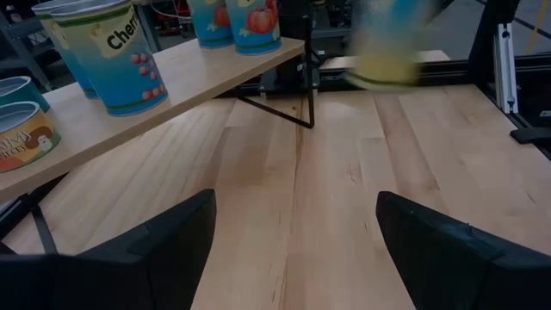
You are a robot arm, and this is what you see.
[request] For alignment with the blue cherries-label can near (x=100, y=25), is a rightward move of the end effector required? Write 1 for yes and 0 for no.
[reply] 0
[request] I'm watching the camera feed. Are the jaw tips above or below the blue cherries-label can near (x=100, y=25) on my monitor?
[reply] The jaw tips appear below the blue cherries-label can near (x=100, y=25) in the image.
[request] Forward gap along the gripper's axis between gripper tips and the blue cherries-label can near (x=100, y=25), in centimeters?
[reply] 16.5 centimeters or so.
